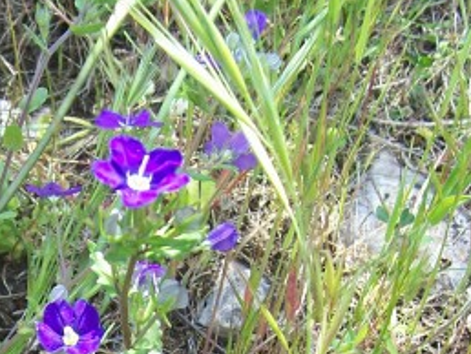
Query: Camera distance of the purple flower @ column 139, row 170? No need to be exact.
Result: roughly 0.40 m
Query: Figure out the length of the purple flower @ column 139, row 170. No need to be exact.
Result: roughly 0.02 m
